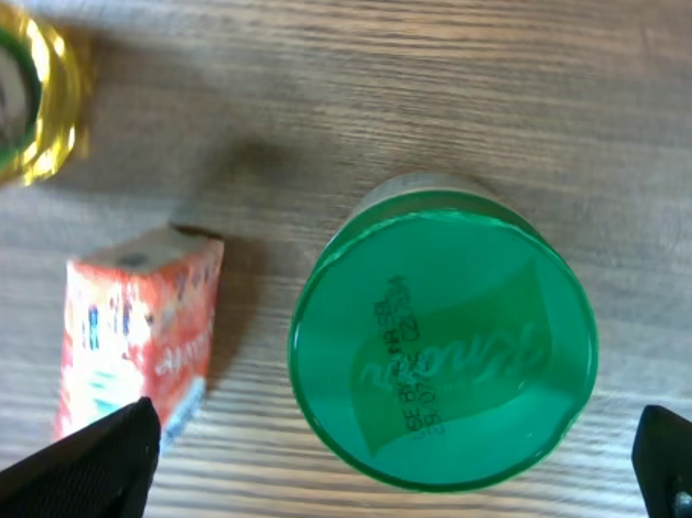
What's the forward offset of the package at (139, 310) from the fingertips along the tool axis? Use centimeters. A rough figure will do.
Roughly 4 centimeters.

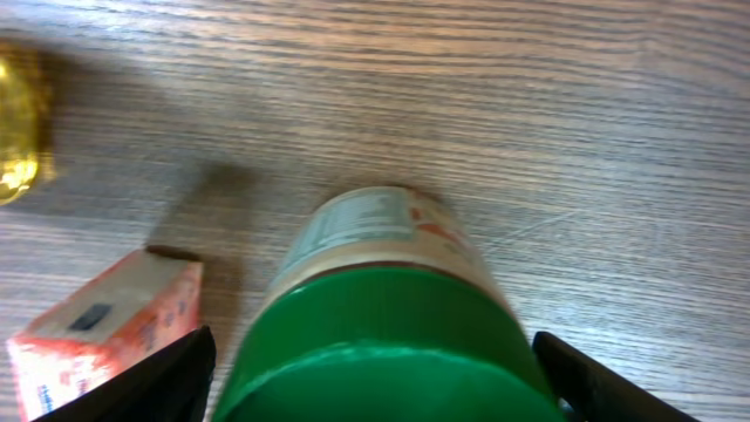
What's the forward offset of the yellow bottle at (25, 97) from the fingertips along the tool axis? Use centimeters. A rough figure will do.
Roughly 5 centimeters.

